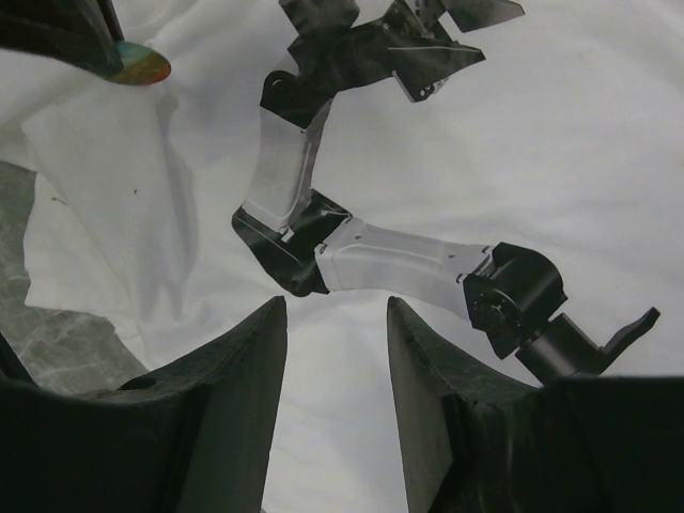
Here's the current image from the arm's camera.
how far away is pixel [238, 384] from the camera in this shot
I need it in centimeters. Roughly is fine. About 9cm.
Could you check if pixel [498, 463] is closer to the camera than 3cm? No.
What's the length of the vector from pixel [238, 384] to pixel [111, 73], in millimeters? About 199mm.
